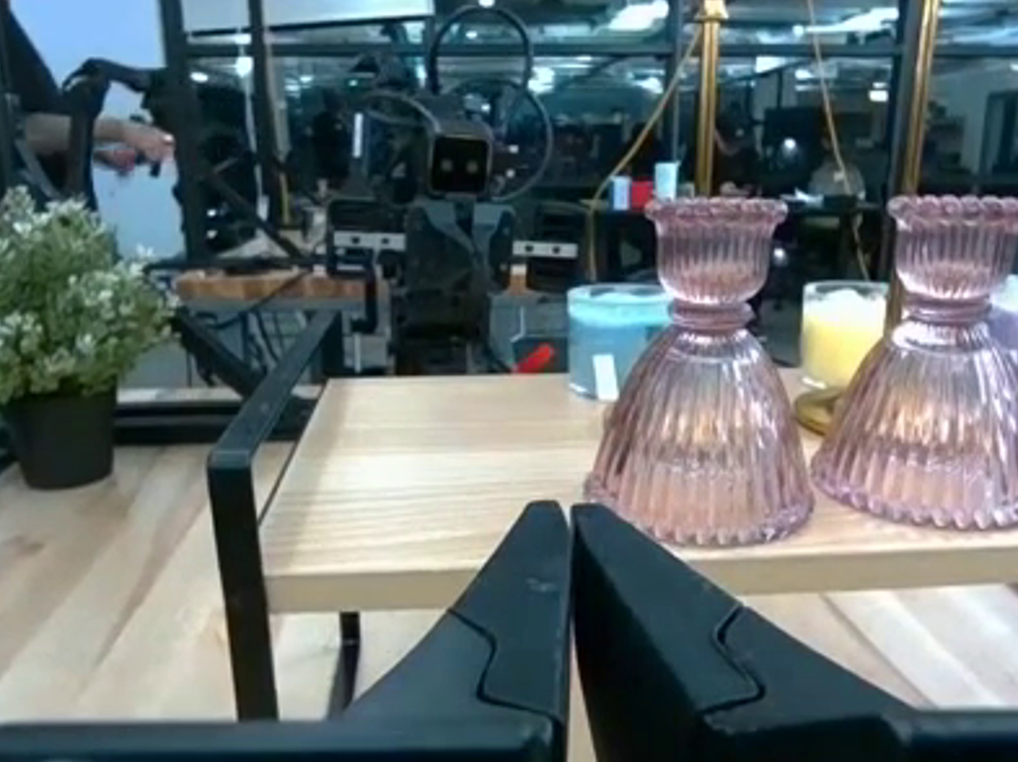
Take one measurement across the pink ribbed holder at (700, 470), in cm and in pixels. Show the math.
Actual size ~ 9.5 cm
Edges: (699, 200), (699, 542)
Size in the image = 542 - 200 = 342 px
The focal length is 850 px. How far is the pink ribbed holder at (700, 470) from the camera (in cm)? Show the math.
Depth = focal length * actual size / size in the image = 850 * 9.5 / 342 = 23.6 cm
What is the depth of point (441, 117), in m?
0.615
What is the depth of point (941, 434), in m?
0.243
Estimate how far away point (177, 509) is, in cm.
61.2
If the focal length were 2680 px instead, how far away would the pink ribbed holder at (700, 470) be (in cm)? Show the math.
Depth = focal length * actual size / size in the image = 2680 * 9.5 / 342 = 74.4 cm
